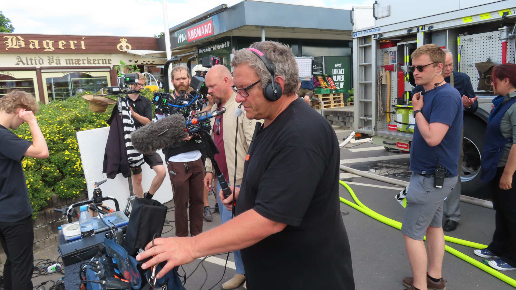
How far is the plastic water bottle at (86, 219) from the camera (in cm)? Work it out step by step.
Edges: (82, 205), (88, 236)
Real size ≈ 28.3 cm
Apparent size = sqrt((88 - 82)^2 + (236 - 205)^2) = 32 px
Focal length ≈ 330 px
Depth = focal length * real size / apparent size = 330 * 28.3 / 32 = 291.8 cm
